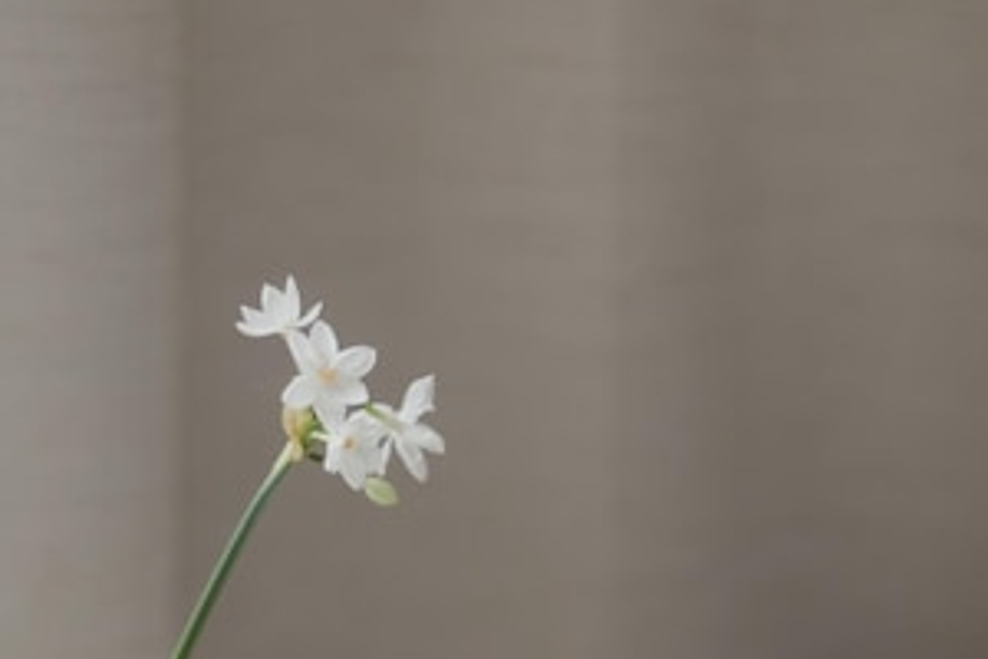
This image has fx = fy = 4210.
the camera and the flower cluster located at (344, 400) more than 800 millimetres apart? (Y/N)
Y

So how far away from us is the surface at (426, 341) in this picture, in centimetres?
It's about 132.0 centimetres away.

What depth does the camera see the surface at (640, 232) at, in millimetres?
1346 millimetres, roughly.

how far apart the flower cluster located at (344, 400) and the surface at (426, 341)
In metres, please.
It's about 0.243 metres.

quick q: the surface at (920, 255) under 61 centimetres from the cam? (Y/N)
N

